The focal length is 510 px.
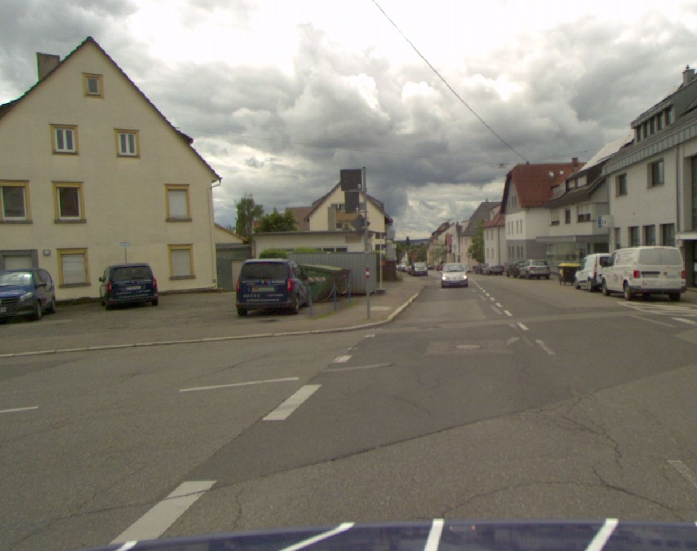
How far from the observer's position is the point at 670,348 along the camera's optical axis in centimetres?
774

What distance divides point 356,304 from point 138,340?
29.5 ft

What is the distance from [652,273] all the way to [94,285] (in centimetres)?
2473

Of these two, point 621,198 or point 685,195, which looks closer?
point 685,195

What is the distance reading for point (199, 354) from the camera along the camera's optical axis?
448 inches

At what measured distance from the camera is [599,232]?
36985 millimetres

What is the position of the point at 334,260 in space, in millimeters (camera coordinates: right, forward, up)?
(-395, 25828, 752)

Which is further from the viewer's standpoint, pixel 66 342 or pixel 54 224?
pixel 54 224

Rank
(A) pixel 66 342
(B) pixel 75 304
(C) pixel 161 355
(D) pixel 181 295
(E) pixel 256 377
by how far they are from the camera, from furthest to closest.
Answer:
(D) pixel 181 295 → (B) pixel 75 304 → (A) pixel 66 342 → (C) pixel 161 355 → (E) pixel 256 377

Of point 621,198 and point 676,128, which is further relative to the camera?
point 621,198

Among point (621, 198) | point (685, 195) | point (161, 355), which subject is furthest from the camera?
point (621, 198)

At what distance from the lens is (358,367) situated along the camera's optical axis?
28.2 ft

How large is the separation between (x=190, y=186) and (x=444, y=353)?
22.3m

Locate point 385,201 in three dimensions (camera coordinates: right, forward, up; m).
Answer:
(6.27, 76.45, 11.09)

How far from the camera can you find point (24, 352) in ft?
41.7

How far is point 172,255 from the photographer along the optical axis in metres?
28.4

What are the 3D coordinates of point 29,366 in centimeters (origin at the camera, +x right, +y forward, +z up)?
(-598, 1133, -176)

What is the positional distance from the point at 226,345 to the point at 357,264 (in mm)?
13906

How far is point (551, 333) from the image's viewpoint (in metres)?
9.94

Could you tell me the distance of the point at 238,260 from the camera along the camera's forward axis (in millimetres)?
39061

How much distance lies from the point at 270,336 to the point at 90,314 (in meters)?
11.4

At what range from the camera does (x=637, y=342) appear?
859 cm

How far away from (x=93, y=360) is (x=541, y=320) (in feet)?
32.5
